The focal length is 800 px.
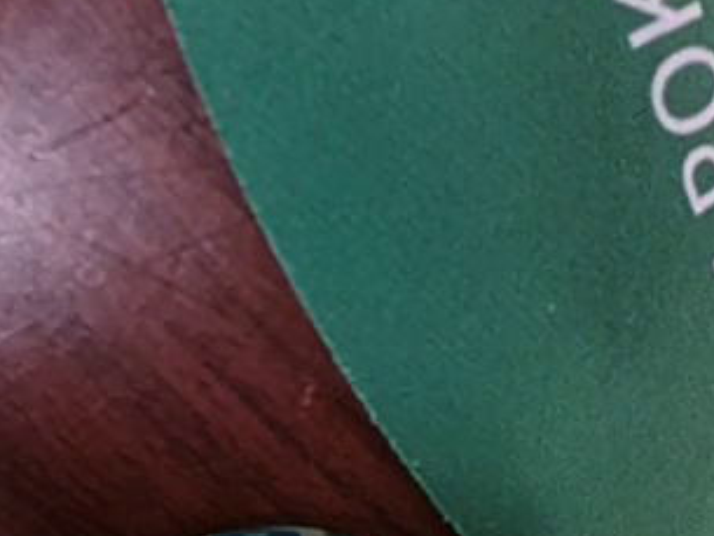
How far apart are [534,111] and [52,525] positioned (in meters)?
0.07

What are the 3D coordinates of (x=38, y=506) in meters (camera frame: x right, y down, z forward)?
(-0.036, 0.028, 0.085)

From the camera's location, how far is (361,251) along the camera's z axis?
80 mm

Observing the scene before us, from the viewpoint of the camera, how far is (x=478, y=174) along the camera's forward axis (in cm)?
8.0

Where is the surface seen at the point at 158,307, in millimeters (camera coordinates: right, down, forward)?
(-20, 4, 80)

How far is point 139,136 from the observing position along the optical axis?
0.244 feet

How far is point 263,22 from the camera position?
7.1 cm

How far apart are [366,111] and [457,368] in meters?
0.03

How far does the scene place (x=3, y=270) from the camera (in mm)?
76

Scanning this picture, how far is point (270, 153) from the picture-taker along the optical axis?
0.247 feet

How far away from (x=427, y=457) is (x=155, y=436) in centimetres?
3.1

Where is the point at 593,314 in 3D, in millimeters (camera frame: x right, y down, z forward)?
(27, 5, 88)

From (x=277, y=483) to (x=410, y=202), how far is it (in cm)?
3.6

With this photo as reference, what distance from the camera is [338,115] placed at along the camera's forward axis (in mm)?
76

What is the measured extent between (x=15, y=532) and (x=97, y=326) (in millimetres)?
30

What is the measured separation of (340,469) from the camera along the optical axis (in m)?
0.09

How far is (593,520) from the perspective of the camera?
97 millimetres
